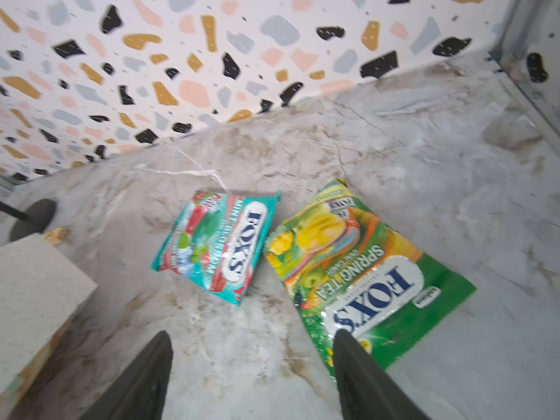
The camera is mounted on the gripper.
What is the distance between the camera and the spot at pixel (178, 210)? 37.7 cm.
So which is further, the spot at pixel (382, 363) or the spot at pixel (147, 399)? The spot at pixel (382, 363).
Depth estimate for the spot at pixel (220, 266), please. 27.0 cm.
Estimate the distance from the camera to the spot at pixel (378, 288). 22.3 cm.
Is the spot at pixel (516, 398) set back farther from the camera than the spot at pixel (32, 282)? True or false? False.
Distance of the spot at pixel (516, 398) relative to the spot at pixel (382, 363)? 8.7 cm.
